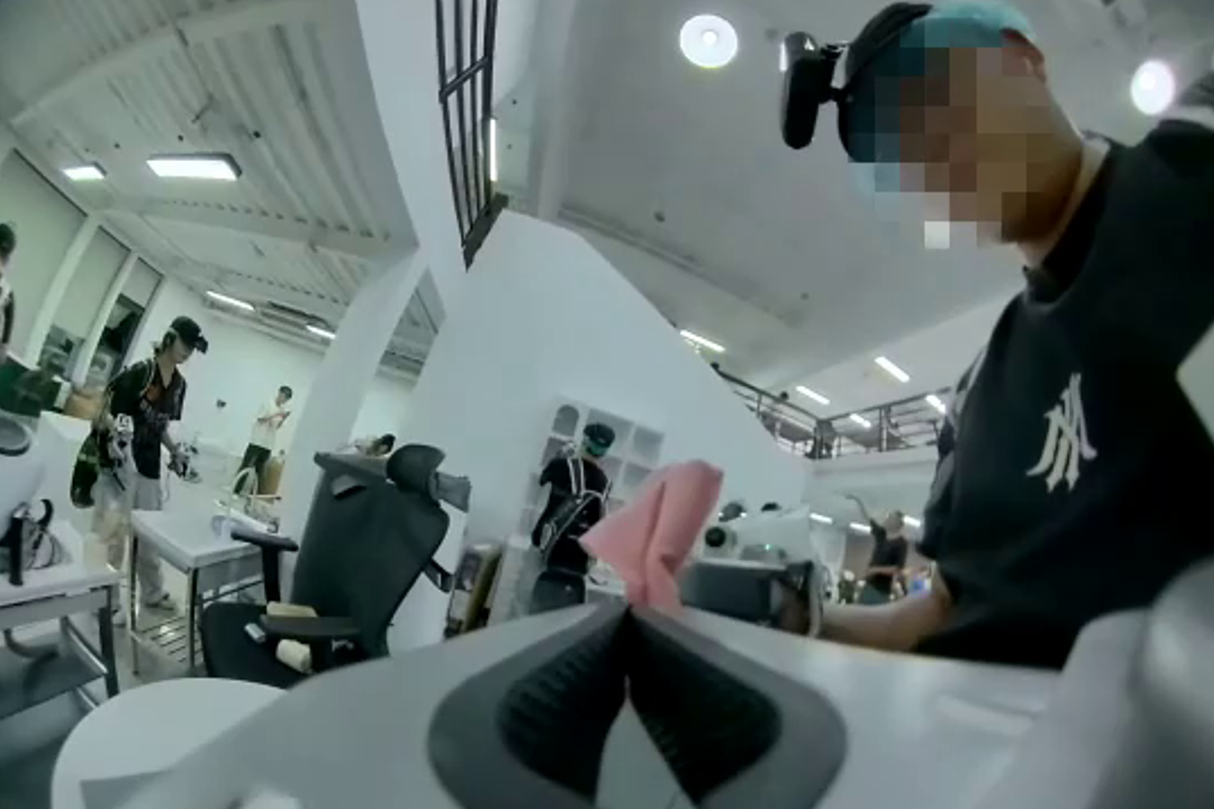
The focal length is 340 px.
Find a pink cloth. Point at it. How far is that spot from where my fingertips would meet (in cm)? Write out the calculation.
Where the fingertips would meet: at (642, 586), depth ≈ 11.0 cm
Pink cloth: at (647, 538), depth ≈ 14.0 cm
Ahead = object depth − fingertip depth = 14.0 − 11.0 = 3.0 cm
Right of the fingertips ≈ 0.4 cm
Down from the fingertips ≈ -0.7 cm
Total distance = √(ahead² + right² + down²) = √(3.0² + 0.4² + (-0.7)²) = 3.1 cm
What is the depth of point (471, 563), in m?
2.053
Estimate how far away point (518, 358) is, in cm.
287.6
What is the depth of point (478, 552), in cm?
209.2
